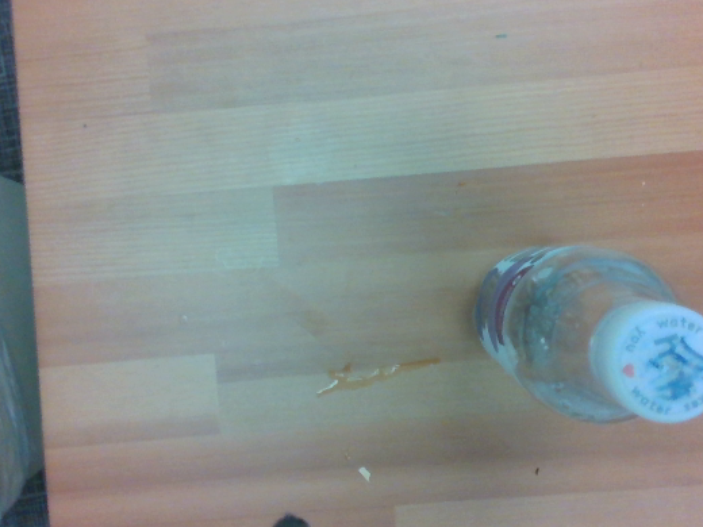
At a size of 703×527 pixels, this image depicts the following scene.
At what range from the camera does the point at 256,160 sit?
1.421 feet

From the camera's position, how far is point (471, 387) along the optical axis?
433mm

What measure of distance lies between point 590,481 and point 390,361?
0.120 m

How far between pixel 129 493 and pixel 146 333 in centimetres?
8.4

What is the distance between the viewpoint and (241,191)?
17.07 inches

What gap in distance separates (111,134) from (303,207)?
109mm

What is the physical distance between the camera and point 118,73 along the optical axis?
0.434 m

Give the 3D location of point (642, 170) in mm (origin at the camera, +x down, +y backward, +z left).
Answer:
(-48, -430, -152)

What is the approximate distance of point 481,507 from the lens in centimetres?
43.3

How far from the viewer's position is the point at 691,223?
430mm

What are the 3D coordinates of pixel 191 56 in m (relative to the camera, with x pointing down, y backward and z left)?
(-0.110, -0.433, 0.085)

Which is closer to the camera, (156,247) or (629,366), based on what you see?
(629,366)

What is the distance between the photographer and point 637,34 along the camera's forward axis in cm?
43.0

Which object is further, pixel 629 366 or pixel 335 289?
pixel 335 289

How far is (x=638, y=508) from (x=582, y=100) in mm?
213

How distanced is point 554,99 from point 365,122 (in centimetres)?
10.0

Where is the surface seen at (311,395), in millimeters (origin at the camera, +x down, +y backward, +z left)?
(69, -434, 21)

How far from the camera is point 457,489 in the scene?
0.433 m

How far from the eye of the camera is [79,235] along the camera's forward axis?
1.425ft

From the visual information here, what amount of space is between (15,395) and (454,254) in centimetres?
31.9
